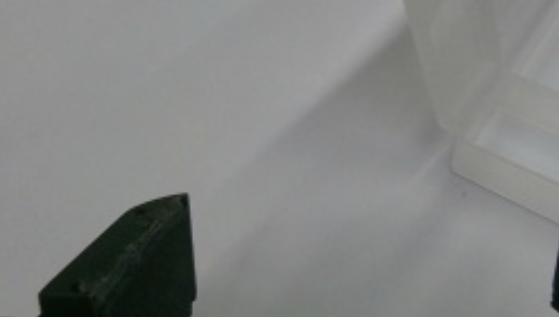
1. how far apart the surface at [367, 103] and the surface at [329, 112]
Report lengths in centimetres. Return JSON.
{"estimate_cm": 1.8}
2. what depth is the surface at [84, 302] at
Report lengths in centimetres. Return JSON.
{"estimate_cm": 6.6}
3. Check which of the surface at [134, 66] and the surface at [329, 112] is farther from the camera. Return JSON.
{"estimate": "surface at [134, 66]"}
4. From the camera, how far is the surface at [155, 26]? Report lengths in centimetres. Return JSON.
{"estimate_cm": 26.4}
